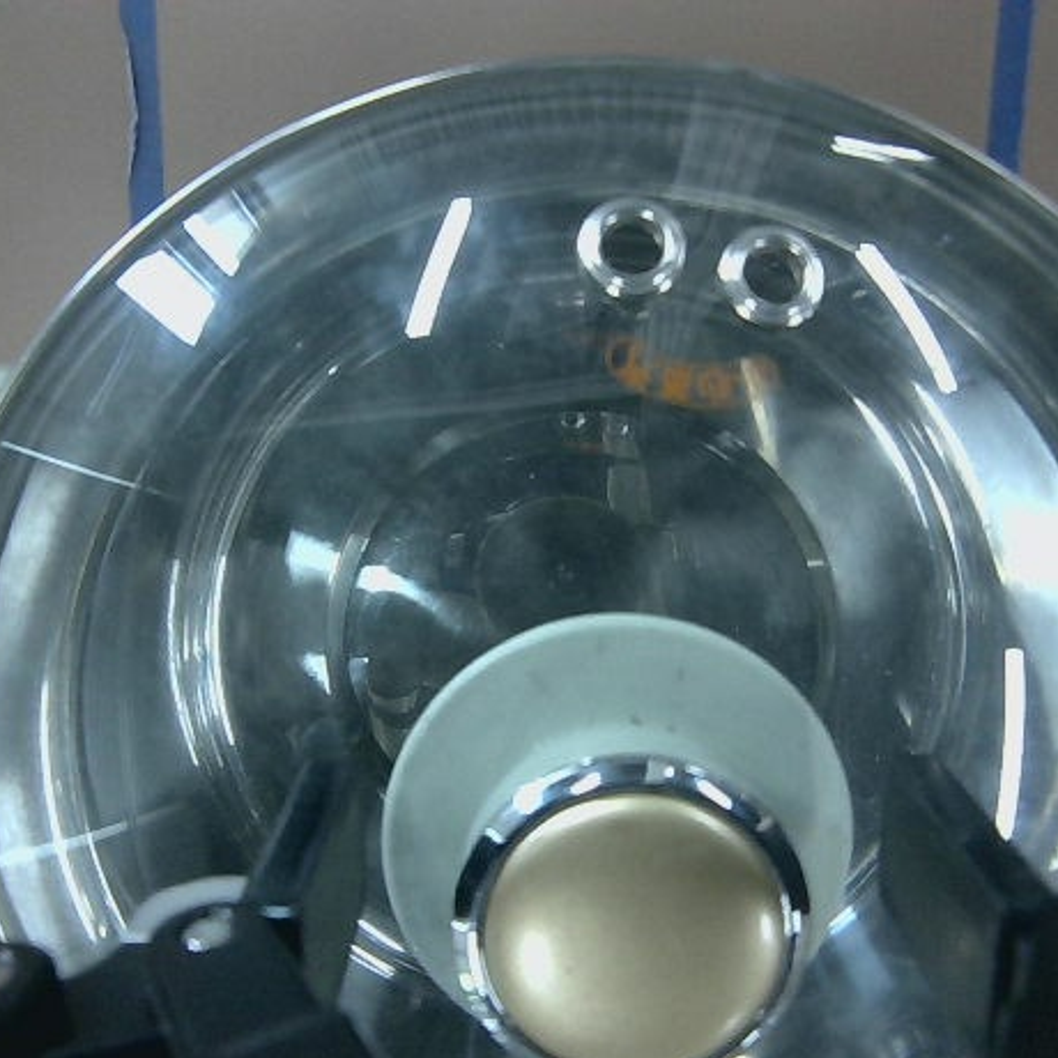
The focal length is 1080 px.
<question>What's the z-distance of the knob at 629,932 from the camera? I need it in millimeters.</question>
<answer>~130mm.</answer>
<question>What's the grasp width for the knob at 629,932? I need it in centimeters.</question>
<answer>~3.7cm.</answer>
